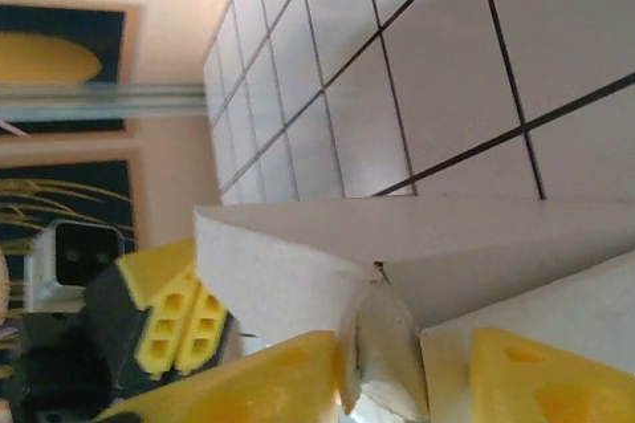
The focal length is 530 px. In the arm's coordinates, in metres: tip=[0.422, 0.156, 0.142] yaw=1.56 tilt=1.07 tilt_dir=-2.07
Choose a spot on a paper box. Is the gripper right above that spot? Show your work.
Paper box: pixel (619, 284)
Spot straight below the gripper: (514, 328)
Error right in the picture: about 0.000 m
Error up in the picture: about 0.004 m
Picture right, in the arm's axes = (cos(yaw), sin(yaw)) = (cos(1.56), sin(1.56)) = (0.011, 1.000)
Picture up, in the arm's axes = (-sin(yaw), cos(yaw)) = (-1.000, 0.011)
Move = error right * picture right + error up * picture up = 0.000 * (0.011, 1.000) + 0.004 * (-1.000, 0.011) = (-0.004, 0.000) m
New position = tip + move = (0.422, 0.156) + (-0.004, 0.000) = (0.418, 0.156) m
Length of the move = sqrt((-0.004)^2 + 0.000^2) = 0.004 m
Lined up (within 0.02 m)? 0.004 < 0.02, so yes
